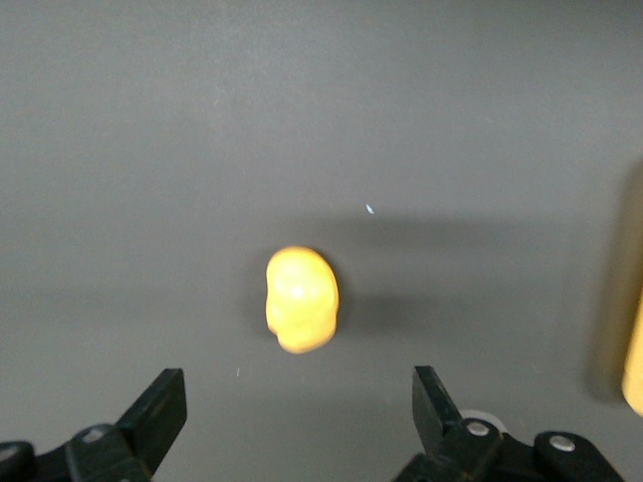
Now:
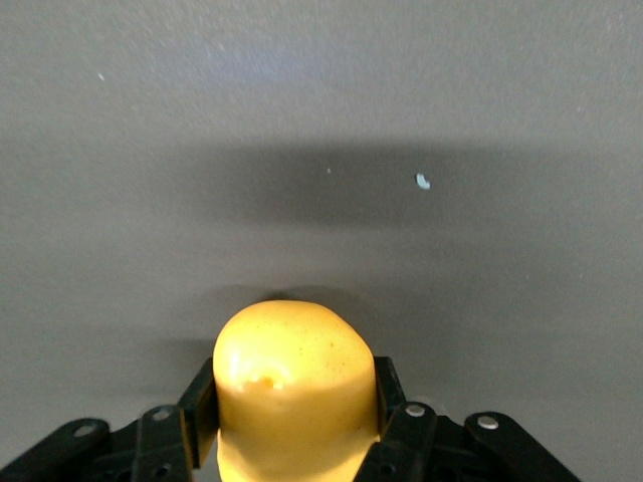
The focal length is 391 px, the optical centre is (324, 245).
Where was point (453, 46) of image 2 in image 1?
[377, 157]
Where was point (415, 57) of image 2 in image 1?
[362, 162]
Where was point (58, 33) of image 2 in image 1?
[231, 157]
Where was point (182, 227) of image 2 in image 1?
[270, 229]
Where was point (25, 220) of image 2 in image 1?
[208, 226]
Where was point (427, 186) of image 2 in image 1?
[372, 212]
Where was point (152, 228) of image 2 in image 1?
[258, 229]
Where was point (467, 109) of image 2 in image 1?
[385, 180]
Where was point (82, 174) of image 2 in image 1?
[233, 207]
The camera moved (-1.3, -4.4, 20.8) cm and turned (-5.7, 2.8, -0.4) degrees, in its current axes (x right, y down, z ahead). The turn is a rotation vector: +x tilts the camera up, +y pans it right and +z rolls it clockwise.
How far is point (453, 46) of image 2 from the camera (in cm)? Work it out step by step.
Match in image 1: (377, 157)
Lens distortion: small
Without the rotation = (377, 157) rotated by (5.7, -2.8, 0.4) degrees = (360, 116)
Disparity in x = 360 - 453 = -93 px
Pixels from centre = 360 - 324 = 36 px
Depth = (focal length * move right - pixels from centre * move ahead) / disparity = (391 * (-1.3) - 36 * 20.8) / (-93) = (-508.3 - 748.8) / (-93) = -1257.1 / (-93) = 13.5 cm
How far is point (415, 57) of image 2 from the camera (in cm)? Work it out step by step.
Match in image 1: (362, 162)
Lens distortion: small
Without the rotation = (362, 162) rotated by (5.7, -2.8, 0.4) degrees = (344, 121)
Disparity in x = 344 - 415 = -71 px
Pixels from centre = 344 - 324 = 20 px
Depth = (focal length * move right - pixels from centre * move ahead) / disparity = (391 * (-1.3) - 20 * 20.8) / (-71) = (-508.3 - 416) / (-71) = -924.3 / (-71) = 13.0 cm
